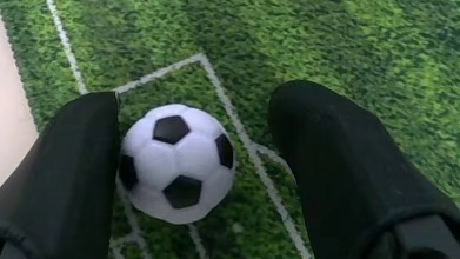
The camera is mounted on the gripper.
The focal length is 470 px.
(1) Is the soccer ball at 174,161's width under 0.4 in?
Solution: no
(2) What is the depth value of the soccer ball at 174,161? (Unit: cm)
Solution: 8.4 cm
